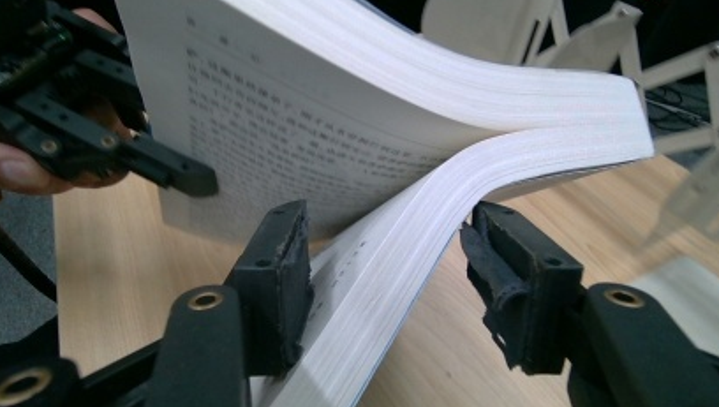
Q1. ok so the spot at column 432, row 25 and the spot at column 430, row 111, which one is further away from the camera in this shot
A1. the spot at column 432, row 25

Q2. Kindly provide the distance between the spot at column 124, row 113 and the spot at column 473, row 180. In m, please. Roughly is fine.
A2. 0.22 m

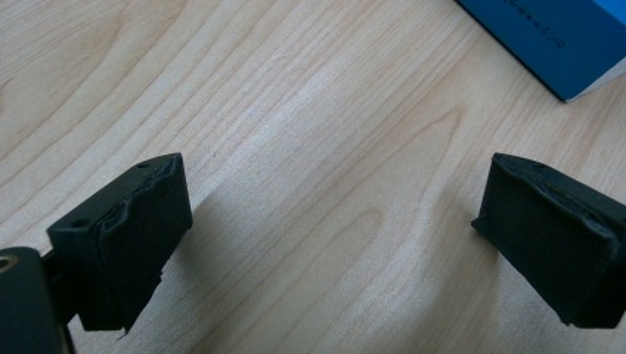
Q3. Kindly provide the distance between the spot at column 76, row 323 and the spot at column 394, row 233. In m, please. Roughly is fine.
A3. 0.09 m

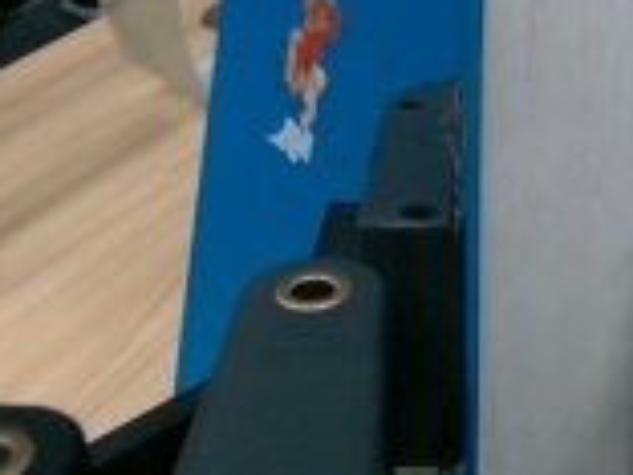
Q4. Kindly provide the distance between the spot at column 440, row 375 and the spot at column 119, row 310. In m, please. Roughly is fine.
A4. 0.27 m

